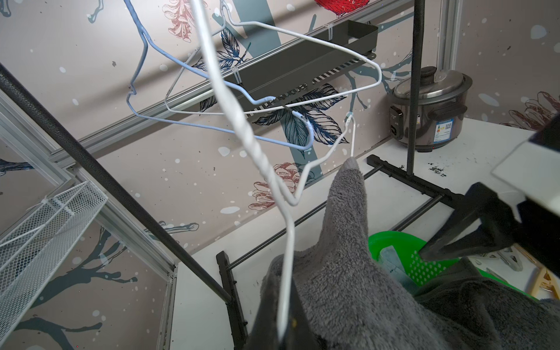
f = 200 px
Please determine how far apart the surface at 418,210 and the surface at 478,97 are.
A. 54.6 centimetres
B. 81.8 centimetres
A
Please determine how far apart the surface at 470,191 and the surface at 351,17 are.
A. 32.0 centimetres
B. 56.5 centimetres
B
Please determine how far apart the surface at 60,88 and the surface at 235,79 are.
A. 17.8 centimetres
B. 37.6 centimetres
B
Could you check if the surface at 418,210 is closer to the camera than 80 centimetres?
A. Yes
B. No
A
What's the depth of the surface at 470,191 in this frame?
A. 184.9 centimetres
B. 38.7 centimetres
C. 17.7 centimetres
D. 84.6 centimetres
C
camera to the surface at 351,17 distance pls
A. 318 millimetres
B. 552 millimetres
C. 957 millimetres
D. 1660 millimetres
B
